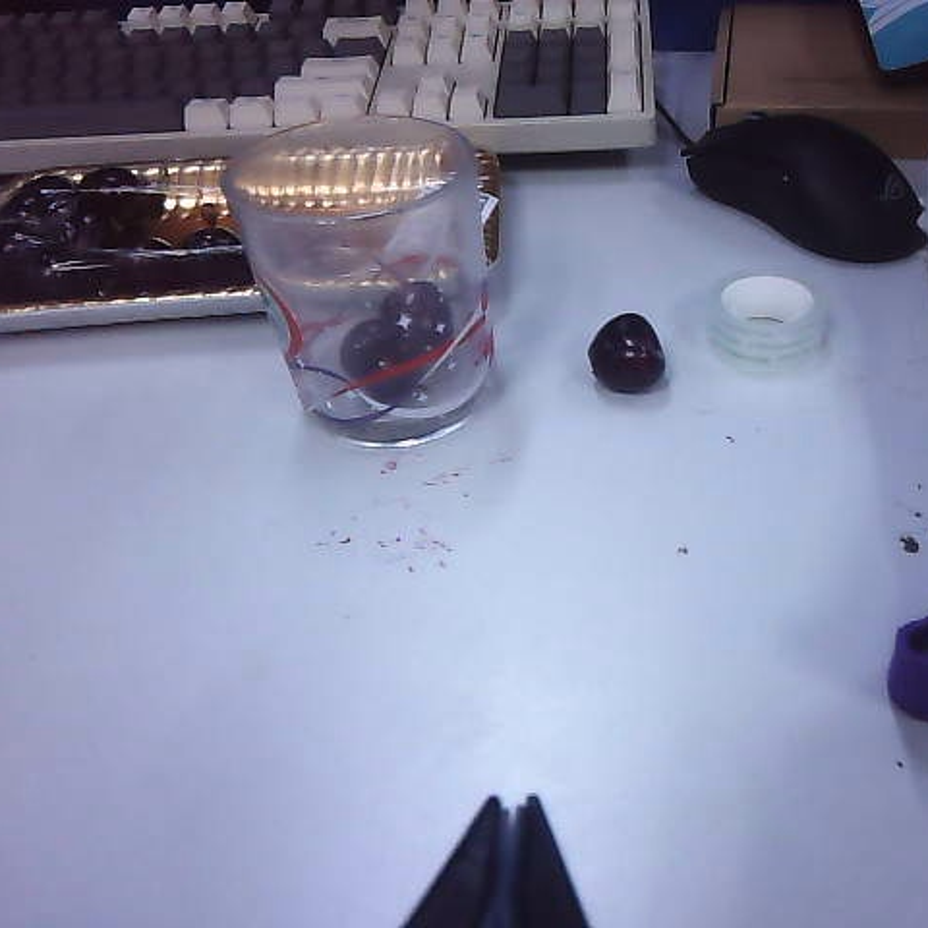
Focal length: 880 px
What's the depth of the black mouse near <809, 184> in this frame? I need it in centimetres. Answer in JSON. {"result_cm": 39.8}
Does the white table near <602, 660> or the cherry near <625, 352> sit farther from the camera? Answer in JSON. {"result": "cherry"}
Could a parallel gripper set to 4cm close around the cherry near <625, 352>? Answer in JSON. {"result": true}
please estimate depth for the keyboard near <314, 80>
I need it in centimetres. Answer in JSON. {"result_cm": 47.3}
